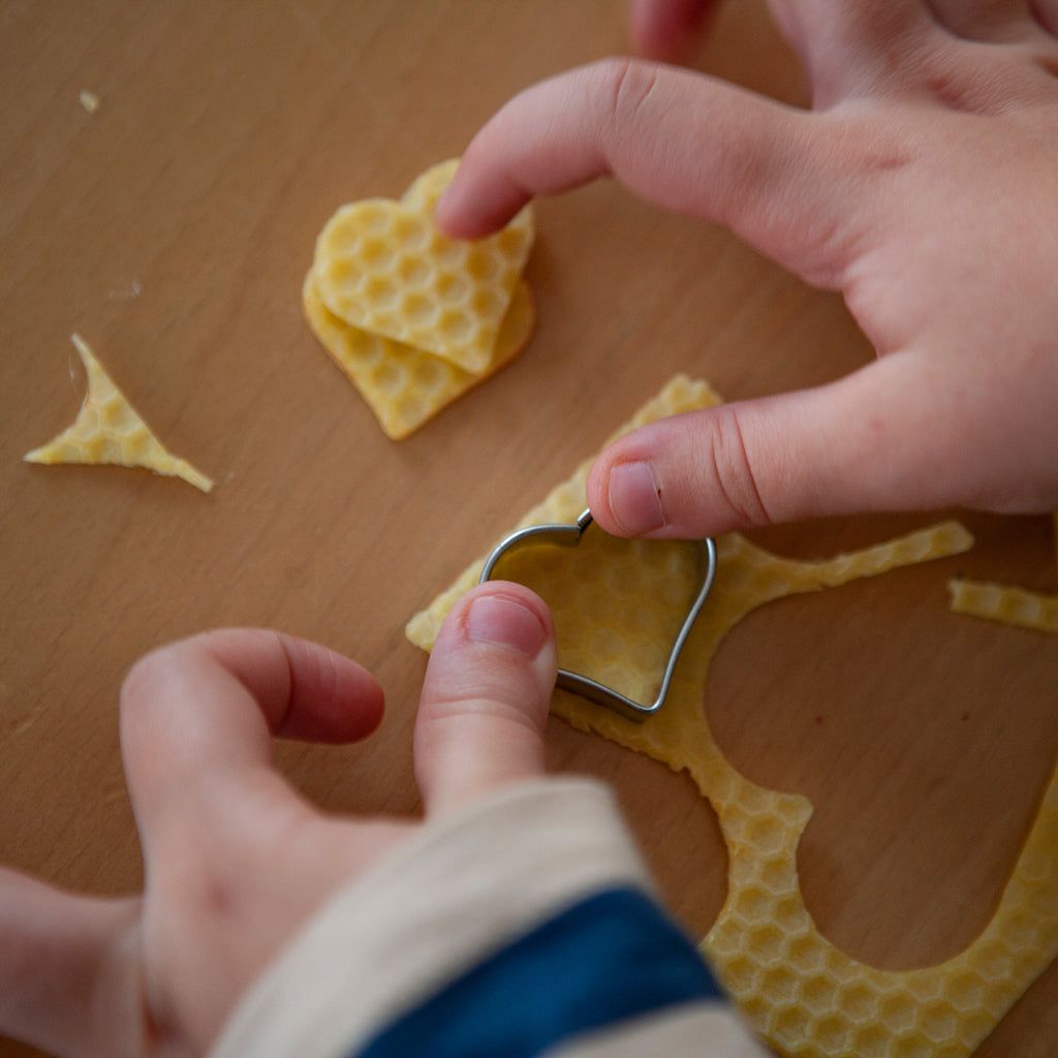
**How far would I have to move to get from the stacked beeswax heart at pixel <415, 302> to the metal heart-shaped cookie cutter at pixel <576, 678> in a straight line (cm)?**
5.9

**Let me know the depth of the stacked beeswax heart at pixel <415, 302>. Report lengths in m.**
0.199

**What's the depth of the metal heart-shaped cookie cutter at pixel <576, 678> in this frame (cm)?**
18.3

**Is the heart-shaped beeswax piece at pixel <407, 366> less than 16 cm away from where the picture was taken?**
No.

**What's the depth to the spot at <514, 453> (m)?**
0.199

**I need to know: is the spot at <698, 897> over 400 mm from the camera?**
No.

